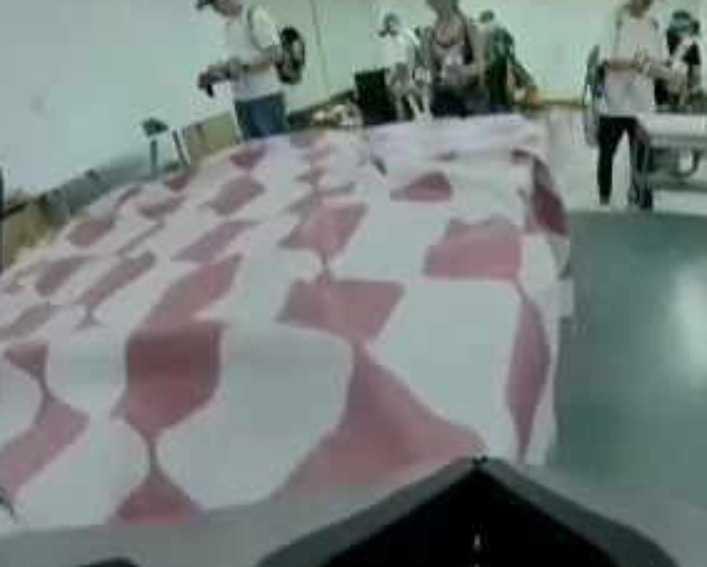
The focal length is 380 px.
### How far would I have to move to get from the surface at 258,26 to the surface at 316,211 in a straight line?
(A) 2162.7 cm (B) 251.5 cm (C) 515.2 cm (D) 1055.6 cm
(B) 251.5 cm

### How far from the surface at 605,78 is the surface at 663,470?
(A) 457.0 cm (B) 222.9 cm
(B) 222.9 cm

### Could you estimate how far the surface at 316,211 is from the camera?
(A) 76.8 cm (B) 19.2 cm (C) 153.6 cm (D) 38.4 cm
(D) 38.4 cm

### What is the depth value of the surface at 478,141?
(A) 329.1 cm (B) 173.7 cm (C) 48.4 cm (D) 91.7 cm
(C) 48.4 cm

### How far is it from the surface at 478,141 over to the surface at 585,191?
(A) 291.1 cm (B) 146.4 cm (C) 103.9 cm (D) 206.5 cm
(A) 291.1 cm

